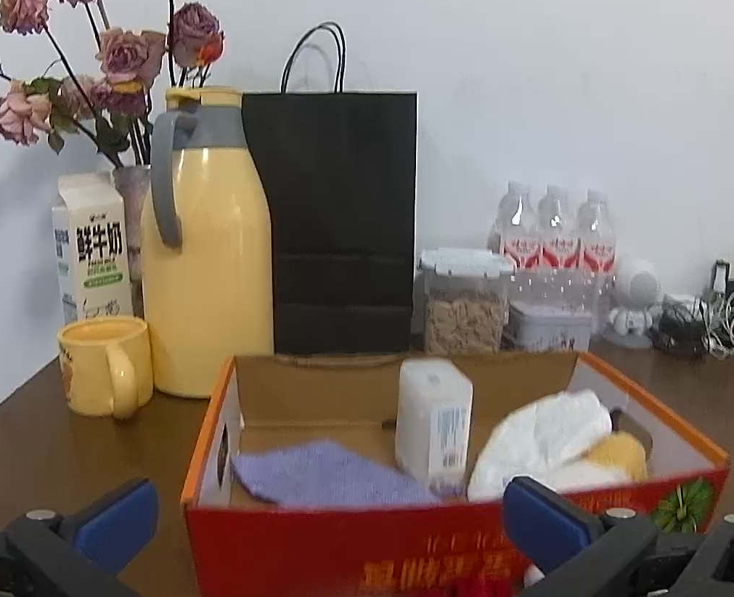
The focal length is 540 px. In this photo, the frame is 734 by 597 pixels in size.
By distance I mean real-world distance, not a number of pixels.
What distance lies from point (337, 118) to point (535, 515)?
588 millimetres

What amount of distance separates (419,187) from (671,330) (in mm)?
461

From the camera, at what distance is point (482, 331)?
676mm

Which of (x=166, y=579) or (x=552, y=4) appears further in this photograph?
(x=552, y=4)

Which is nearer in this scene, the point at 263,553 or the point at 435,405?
the point at 263,553

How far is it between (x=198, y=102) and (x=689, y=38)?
802 millimetres

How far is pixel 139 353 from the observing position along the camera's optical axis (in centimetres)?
50.0

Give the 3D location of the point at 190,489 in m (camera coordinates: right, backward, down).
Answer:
(-0.088, -0.250, 0.095)

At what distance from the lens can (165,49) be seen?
53.3 centimetres

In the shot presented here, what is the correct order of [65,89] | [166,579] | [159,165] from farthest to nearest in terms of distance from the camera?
[65,89], [159,165], [166,579]

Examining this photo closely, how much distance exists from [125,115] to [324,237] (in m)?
0.292

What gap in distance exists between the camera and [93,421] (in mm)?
469

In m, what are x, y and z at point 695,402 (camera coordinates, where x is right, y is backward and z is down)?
(0.398, -0.561, 0.115)

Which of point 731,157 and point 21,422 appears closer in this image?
point 21,422

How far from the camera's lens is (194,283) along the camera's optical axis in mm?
515

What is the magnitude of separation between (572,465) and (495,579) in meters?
0.100

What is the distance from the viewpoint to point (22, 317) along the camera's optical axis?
760 millimetres

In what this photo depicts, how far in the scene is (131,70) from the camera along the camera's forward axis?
1.671 ft

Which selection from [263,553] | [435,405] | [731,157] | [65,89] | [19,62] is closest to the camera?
[263,553]

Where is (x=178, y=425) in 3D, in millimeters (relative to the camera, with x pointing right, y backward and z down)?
(-176, -477, 117)

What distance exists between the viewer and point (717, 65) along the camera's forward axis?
750mm

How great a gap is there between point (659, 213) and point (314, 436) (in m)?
0.685

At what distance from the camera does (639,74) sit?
0.749m
